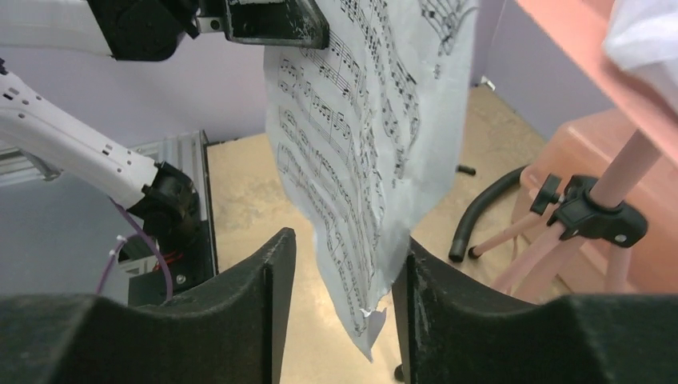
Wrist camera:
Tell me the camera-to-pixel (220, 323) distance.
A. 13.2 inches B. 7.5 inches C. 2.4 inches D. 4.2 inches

C

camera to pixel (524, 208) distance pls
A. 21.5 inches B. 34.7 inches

A

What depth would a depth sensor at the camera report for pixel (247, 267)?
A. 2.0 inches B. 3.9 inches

B

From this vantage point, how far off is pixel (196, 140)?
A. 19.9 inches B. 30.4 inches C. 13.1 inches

B

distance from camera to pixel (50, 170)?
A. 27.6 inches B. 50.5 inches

A

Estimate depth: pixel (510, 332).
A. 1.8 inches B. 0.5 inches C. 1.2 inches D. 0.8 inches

A

